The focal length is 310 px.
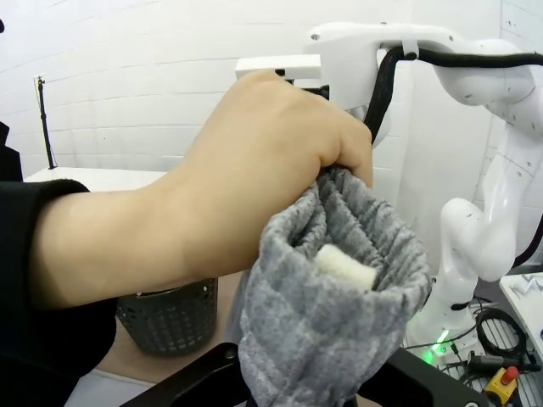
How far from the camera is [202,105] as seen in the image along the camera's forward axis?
1729mm

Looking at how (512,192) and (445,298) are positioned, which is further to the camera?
(445,298)

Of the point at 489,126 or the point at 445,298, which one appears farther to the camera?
the point at 489,126

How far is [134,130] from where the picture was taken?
5.899ft

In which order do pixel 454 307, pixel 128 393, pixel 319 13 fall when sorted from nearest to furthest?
pixel 128 393, pixel 454 307, pixel 319 13

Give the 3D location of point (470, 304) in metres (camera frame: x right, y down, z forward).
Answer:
(0.681, 0.332, 0.847)

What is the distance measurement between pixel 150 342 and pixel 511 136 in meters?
0.803

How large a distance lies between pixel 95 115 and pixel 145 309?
71.47 inches

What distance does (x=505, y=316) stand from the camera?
30.81 inches

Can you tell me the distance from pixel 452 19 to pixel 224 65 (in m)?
1.348

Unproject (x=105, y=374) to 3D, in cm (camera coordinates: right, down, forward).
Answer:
(-32.2, 32.8, 47.8)

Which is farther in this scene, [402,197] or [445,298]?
[402,197]

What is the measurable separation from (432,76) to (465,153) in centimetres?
51.2

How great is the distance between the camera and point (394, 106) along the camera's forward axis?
5.027ft

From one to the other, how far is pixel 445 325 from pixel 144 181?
130.1 centimetres

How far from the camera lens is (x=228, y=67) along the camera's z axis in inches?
64.38

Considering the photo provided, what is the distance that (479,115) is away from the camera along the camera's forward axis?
1.455 metres

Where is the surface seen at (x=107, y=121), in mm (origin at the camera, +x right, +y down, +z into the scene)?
(-1071, -563, 1777)

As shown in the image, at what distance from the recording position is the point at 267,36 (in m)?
1.552

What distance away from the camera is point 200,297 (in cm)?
48.0

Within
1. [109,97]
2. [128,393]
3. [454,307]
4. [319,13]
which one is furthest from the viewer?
[109,97]

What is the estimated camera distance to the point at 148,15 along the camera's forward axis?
57.97 inches

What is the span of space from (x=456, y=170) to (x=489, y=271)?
4.457 feet
